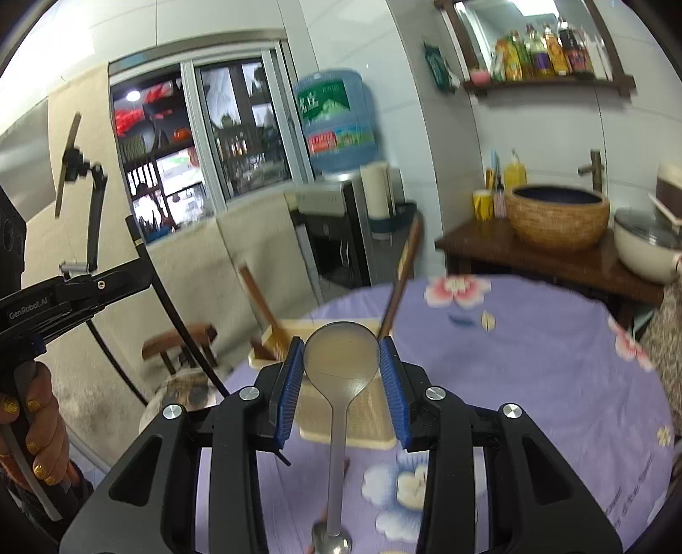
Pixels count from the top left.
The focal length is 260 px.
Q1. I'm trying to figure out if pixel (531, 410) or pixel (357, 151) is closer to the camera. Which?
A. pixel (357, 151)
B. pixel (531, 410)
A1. B

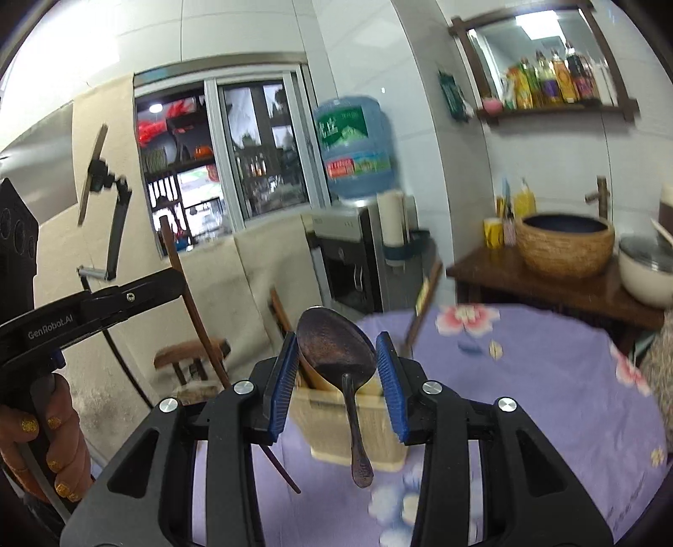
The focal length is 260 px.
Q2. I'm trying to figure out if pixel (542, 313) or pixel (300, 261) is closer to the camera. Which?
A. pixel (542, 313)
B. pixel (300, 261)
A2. A

